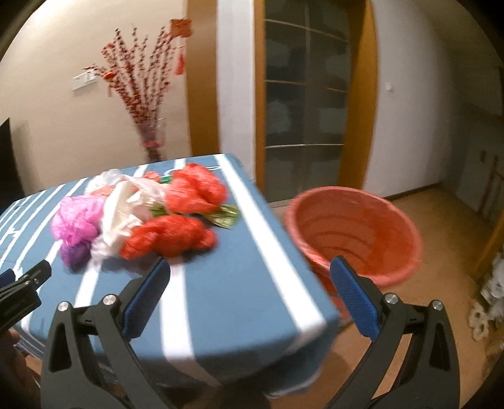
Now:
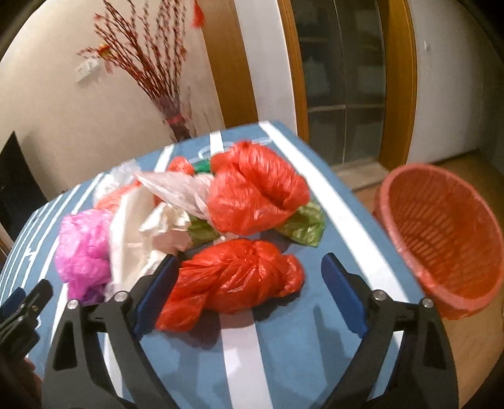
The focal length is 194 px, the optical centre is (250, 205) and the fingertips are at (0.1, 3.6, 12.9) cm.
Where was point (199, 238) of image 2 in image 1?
[157, 214]
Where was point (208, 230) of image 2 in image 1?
[164, 214]
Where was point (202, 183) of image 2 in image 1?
[164, 185]
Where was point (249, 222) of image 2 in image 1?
[187, 206]
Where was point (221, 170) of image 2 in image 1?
[176, 177]
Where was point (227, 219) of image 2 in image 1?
[175, 202]
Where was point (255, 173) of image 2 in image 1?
[195, 180]
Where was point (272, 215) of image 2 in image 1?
[201, 204]
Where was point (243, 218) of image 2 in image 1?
[184, 203]
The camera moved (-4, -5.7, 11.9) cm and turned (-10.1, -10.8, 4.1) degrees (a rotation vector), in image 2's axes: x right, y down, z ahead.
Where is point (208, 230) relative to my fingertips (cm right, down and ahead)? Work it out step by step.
In image 1: (164, 214)
Lens distortion: small
Corrected for the turn = (164, 214) rotated by (10.1, 10.8, -4.1) degrees = (204, 185)
Parallax in y = 185 - 230 = -45 px
Pixels from centre = 185 - 205 = -20 px
Depth = (focal length * move down - pixels from centre * move ahead) / parallax = (194 * (-5.7) - (-20) * 11.9) / (-45) = (-1105.8 - (-238)) / (-45) = -867.8 / (-45) = 19.3 cm
Right of the camera = (x - centre x) * depth / focal length = (208 - 250) * 19.3 / 194 = -4.2 cm
Down from the camera = (y - centre y) * depth / focal length = (230 - 205) * 19.3 / 194 = 2.5 cm
Offset = (right, down, depth) - fingertips = (-4.2, 2.5, 19.3) - (0.1, 3.6, 12.9) = (-4.3, -1.1, 6.4) cm
Between the fingers? no
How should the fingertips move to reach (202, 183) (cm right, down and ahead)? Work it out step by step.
In image 1: (164, 185)
Lens distortion: too large to triangulate
Depth: about 18.3 cm
Right of the camera: about -4.7 cm
Down from the camera: about -2.1 cm
Offset = (right, down, depth) - fingertips = (-4.7, -2.1, 18.3) - (0.1, 3.6, 12.9) = (-4.8, -5.7, 5.4) cm
Between the fingers? no
